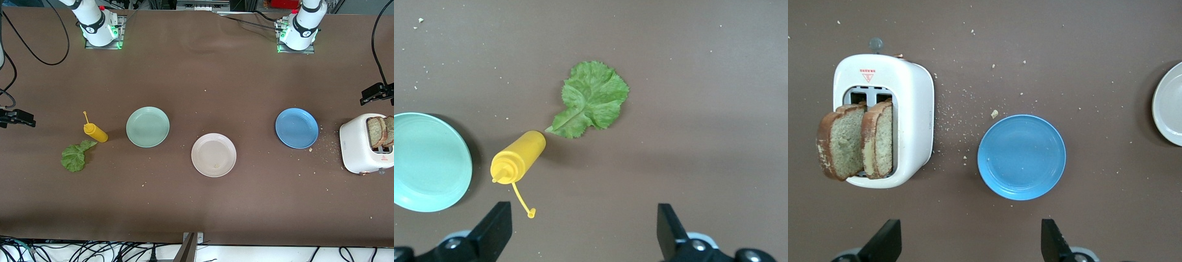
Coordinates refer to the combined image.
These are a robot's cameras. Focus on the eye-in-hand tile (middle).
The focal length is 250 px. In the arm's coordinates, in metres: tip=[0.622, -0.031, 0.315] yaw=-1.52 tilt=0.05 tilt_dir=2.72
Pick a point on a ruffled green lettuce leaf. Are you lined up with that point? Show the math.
Ruffled green lettuce leaf: at (590, 98)
Where the gripper would land: (599, 124)
Offset right in the picture ≈ -0.017 m
Offset up in the picture ≈ 0.048 m
Picture right, in the arm's axes = (cos(yaw), sin(yaw)) = (cos(-1.52), sin(-1.52)) = (0.051, -0.999)
Picture up, in the arm's axes = (-sin(yaw), cos(yaw)) = (0.999, 0.051)
Move = offset right · picture right + offset up · picture up = -0.017 · (0.051, -0.999) + 0.048 · (0.999, 0.051) = (0.047, 0.019) m
Goal = tip + move = (0.622, -0.031) + (0.047, 0.019) = (0.669, -0.012) m
Length of the move = √(0.047² + 0.019²) = 0.051 m
Lined up (within 0.02 m)? 0.051 ≥ 0.02, so no
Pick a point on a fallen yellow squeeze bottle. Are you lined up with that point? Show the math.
Fallen yellow squeeze bottle: at (518, 157)
Where the gripper would land: (599, 124)
Offset right in the picture ≈ -0.110 m
Offset up in the picture ≈ -0.022 m
Picture right, in the arm's axes = (cos(yaw), sin(yaw)) = (cos(-1.52), sin(-1.52)) = (0.051, -0.999)
Picture up, in the arm's axes = (-sin(yaw), cos(yaw)) = (0.999, 0.051)
Move = offset right · picture right + offset up · picture up = -0.110 · (0.051, -0.999) + (-0.022) · (0.999, 0.051) = (-0.028, 0.109) m
Goal = tip + move = (0.622, -0.031) + (-0.028, 0.109) = (0.594, 0.078) m
Length of the move = √((-0.028)² + 0.109²) = 0.113 m
Lined up (within 0.02 m)? 0.113 ≥ 0.02, so no
